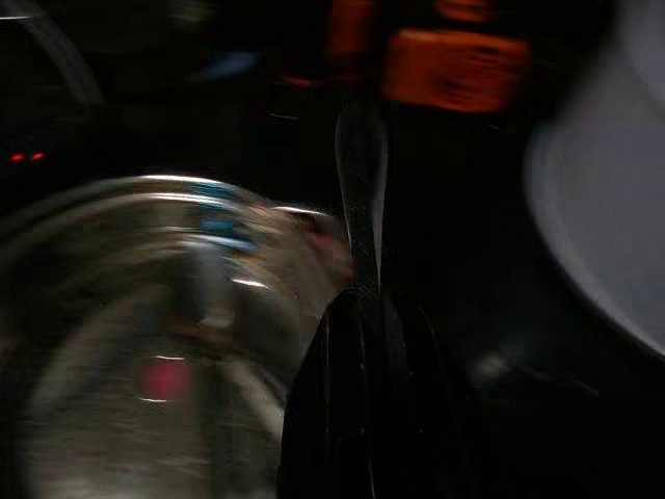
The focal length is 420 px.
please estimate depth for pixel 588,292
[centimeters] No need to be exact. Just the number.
23
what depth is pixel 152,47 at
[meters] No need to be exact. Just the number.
0.30
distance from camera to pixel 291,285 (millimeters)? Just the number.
206
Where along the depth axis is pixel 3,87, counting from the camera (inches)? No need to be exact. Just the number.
10
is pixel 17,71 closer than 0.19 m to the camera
no
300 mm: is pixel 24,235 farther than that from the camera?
no
